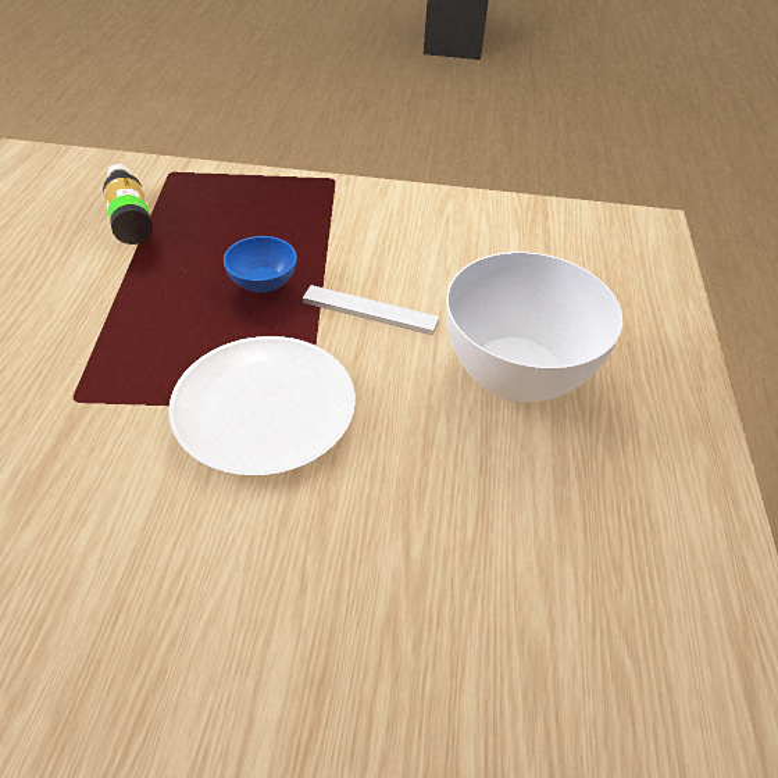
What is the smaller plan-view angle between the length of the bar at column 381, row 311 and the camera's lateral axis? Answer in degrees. 18 degrees
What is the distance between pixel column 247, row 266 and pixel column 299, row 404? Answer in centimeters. 24 centimeters
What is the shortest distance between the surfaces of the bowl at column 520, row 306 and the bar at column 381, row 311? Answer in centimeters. 4 centimeters
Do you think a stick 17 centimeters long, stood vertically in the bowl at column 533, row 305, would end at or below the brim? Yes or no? No
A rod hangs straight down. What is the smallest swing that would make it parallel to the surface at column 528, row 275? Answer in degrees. 12 degrees
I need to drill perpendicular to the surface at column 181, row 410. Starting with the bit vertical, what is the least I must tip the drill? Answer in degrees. 27 degrees
